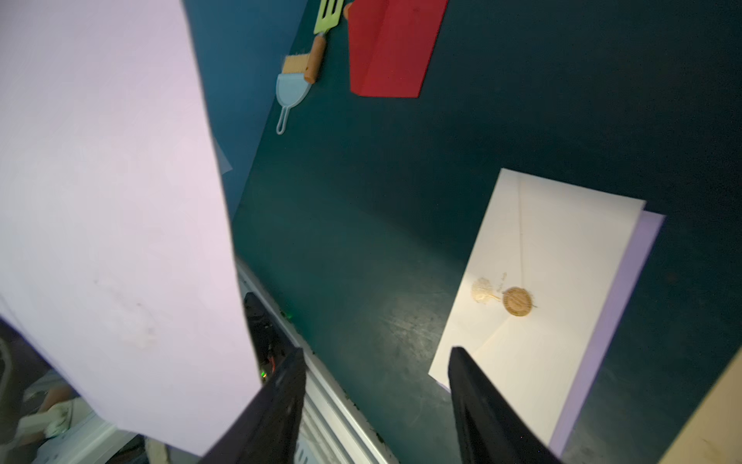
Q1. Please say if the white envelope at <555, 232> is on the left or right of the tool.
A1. Pretty sure it's right.

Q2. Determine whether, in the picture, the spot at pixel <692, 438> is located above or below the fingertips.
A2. In the picture, the spot at pixel <692, 438> is below the fingertips.

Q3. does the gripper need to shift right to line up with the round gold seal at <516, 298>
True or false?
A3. true

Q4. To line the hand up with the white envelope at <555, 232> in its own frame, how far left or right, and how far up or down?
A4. Go 17 cm right and 3 cm down.

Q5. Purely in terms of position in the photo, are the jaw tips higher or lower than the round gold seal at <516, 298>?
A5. In the photo, the jaw tips appear lower than the round gold seal at <516, 298>.

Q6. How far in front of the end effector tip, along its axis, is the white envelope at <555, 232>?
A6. About 15 cm, forward only.

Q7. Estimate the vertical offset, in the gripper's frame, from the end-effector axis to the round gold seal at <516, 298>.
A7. Shift 9 cm down.

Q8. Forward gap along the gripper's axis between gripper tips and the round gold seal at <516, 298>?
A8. Roughly 13 cm ahead of the tips.

